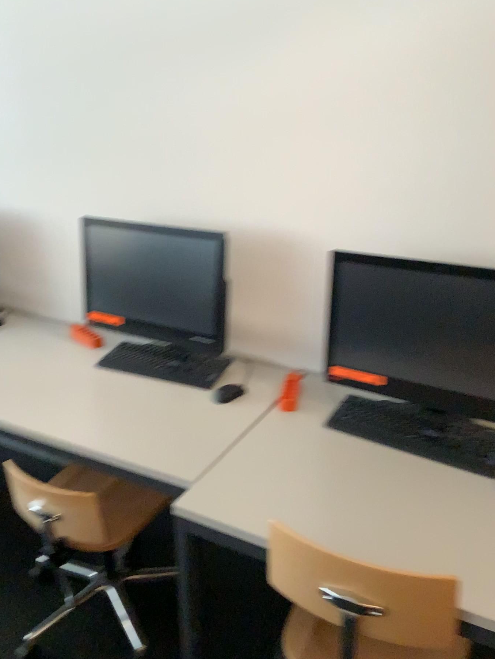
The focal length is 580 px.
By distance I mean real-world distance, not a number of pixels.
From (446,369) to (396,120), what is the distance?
0.69 meters

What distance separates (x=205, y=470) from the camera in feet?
4.67

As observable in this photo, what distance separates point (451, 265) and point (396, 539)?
71 centimetres

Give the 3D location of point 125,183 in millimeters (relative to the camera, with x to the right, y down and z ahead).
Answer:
(-449, -539, 2138)

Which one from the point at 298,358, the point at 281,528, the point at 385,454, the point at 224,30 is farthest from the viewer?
the point at 298,358

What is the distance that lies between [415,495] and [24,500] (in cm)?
121

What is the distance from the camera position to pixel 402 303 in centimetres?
152

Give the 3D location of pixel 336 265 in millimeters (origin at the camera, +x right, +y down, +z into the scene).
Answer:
(275, -197, 1798)

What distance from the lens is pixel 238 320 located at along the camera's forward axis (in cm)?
204

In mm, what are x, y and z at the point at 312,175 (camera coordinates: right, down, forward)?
(197, -471, 1774)

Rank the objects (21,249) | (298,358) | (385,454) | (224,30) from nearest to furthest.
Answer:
(385,454) → (224,30) → (298,358) → (21,249)

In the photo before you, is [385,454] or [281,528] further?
[385,454]

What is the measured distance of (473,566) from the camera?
3.67 ft

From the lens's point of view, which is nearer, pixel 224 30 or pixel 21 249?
pixel 224 30

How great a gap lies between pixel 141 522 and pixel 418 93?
1.45 m

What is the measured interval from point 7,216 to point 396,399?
1.82 metres

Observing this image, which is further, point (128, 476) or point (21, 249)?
point (21, 249)

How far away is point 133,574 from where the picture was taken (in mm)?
1957

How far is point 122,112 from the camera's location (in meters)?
2.04

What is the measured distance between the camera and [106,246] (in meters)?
2.01

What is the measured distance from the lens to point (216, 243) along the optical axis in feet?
5.90

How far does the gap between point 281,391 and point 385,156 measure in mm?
751

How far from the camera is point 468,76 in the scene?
1475 millimetres
